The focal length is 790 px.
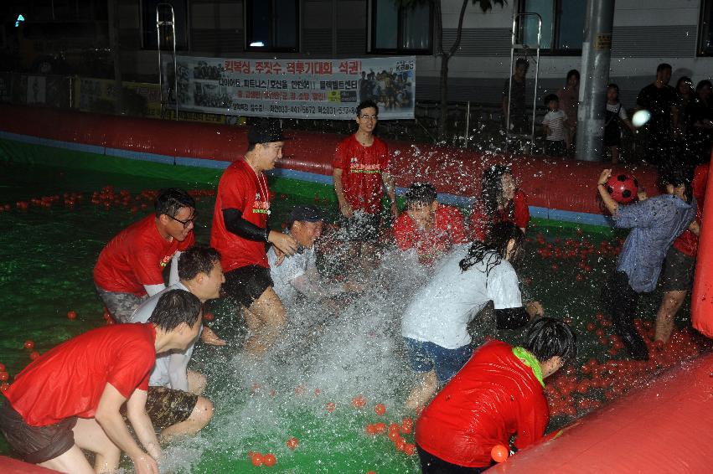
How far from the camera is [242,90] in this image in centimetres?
1622

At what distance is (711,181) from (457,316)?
2.31 meters

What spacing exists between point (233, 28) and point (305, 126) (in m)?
5.86

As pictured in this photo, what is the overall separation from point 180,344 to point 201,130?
10187 mm

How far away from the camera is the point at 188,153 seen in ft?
45.1

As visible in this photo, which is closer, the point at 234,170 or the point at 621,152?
the point at 234,170

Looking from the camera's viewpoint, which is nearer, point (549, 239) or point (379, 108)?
point (549, 239)

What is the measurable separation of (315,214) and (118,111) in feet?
41.9

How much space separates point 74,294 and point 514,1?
1261 cm

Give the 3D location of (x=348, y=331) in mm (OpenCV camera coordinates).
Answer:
(-70, 784, 6574)

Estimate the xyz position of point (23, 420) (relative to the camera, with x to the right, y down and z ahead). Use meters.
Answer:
(-1.63, 0.90, 3.87)

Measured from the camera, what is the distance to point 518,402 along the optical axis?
3643mm

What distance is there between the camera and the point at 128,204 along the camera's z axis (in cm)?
1170

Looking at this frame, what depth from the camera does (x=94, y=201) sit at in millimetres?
11773

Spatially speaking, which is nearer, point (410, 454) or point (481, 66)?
point (410, 454)

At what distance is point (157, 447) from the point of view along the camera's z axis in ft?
13.3

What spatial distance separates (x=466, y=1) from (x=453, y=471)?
548 inches

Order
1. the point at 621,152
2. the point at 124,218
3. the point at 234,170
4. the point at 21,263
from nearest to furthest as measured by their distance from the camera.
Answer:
the point at 234,170 < the point at 21,263 < the point at 124,218 < the point at 621,152

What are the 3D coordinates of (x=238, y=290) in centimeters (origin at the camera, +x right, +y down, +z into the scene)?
(-88, 40, 592)

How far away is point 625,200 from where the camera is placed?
652 cm

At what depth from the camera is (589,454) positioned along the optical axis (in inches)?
113

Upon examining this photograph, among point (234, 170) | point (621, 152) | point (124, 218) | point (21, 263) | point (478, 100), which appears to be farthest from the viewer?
point (478, 100)

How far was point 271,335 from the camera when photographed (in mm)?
6070
